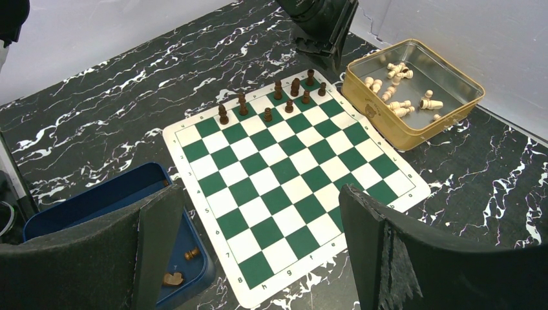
Operator: Let's figure out how wide the board is.
(a) 34 cm (b) 16 cm
Robot: a
Operator: Distance of the dark pawn seen at x=290, y=101 from the lens?
(a) 28 cm (b) 166 cm (c) 92 cm (d) 51 cm
Robot: d
Operator: Estimate, in the real 3D scene, the distance from the blue tray seen at x=124, y=190 to the dark pawn seen at x=290, y=101.
(a) 60 cm (b) 31 cm
Robot: b
Operator: what depth is the board at
(a) 46 cm (b) 21 cm
Robot: a
